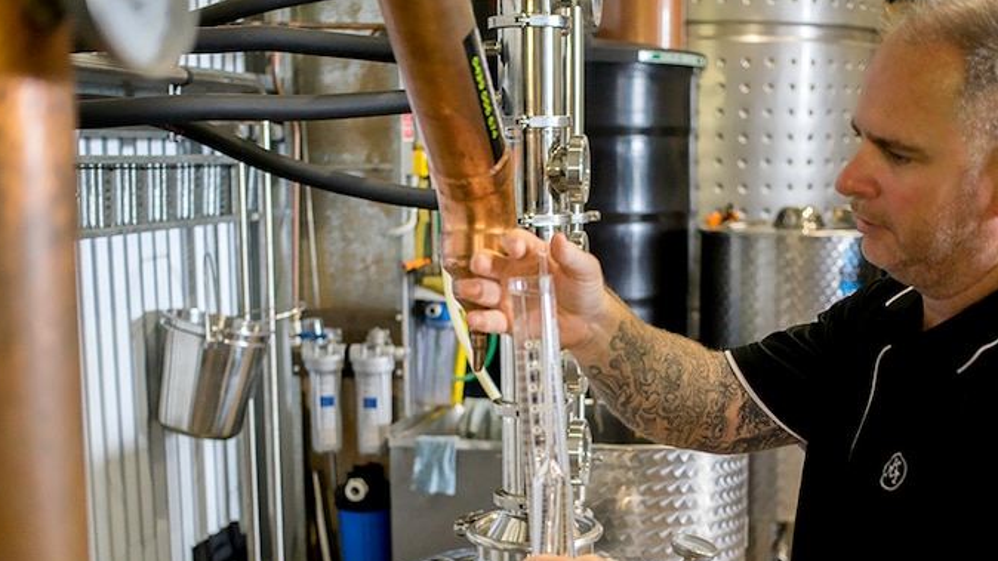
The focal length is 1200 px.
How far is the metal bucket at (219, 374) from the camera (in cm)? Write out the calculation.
Endpoints: (202, 310), (202, 439)
True size ≈ 28.8 cm
Size in pixels = 439 − 310 = 129 px
Depth = focal length × true size / size in pixels = 1200 × 28.8 / 129 = 267.9 cm
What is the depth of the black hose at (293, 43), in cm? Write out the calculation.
Endpoints: (195, 37), (391, 47)
True size ≈ 25.0 cm
Size in pixels = √((391 − 195)² + (47 − 37)²) = 196 px
Depth = focal length × true size / size in pixels = 1200 × 25.0 / 196 = 153.1 cm
